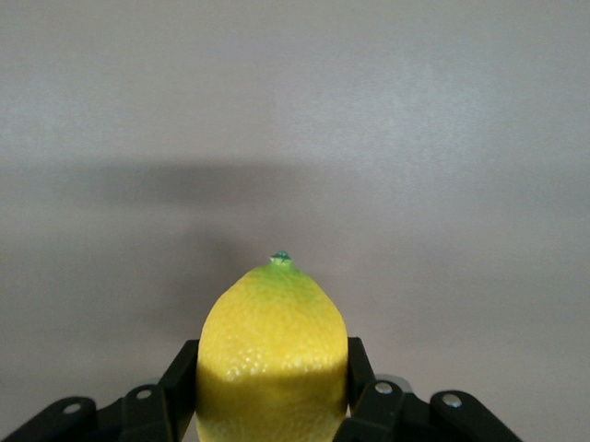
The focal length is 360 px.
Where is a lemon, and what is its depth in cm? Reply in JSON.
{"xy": [273, 344], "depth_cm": 11.4}
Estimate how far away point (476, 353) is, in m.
0.27
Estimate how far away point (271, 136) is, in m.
0.24
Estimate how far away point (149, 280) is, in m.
0.27
